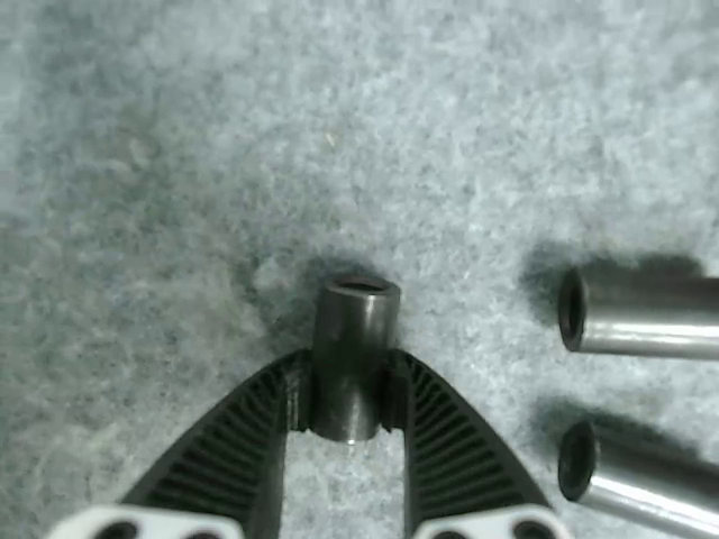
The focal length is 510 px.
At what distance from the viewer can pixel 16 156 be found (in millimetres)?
122

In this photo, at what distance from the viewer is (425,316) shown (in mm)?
119

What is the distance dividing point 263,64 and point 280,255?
0.142ft

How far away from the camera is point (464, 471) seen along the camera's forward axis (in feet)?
0.280

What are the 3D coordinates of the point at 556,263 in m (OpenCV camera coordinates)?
(0.042, -0.002, 0.115)

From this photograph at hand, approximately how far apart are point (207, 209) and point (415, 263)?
0.166ft

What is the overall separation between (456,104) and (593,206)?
38mm

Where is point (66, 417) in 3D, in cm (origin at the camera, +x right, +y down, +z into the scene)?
(-7.8, 3.8, 13.0)

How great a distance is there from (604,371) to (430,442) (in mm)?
51

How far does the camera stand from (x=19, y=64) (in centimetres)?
11.9

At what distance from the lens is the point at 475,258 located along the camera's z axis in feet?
0.380

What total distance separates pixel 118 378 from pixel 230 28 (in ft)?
0.290

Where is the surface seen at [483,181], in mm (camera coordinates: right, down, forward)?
(25, -20, 113)

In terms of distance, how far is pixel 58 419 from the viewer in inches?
5.15

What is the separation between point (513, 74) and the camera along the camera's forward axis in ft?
0.361

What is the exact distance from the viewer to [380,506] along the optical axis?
127mm

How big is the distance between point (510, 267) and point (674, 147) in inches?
1.68

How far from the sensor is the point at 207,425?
9.2 centimetres
